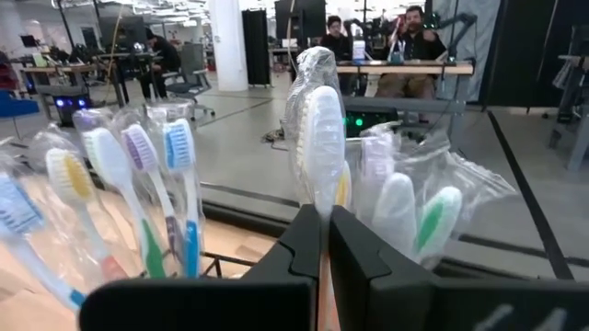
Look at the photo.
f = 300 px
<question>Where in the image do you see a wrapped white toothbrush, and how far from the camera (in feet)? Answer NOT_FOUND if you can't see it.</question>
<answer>(317,138), 0.3 feet</answer>
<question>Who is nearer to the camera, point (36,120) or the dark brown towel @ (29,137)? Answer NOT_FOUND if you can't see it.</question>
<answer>NOT_FOUND</answer>
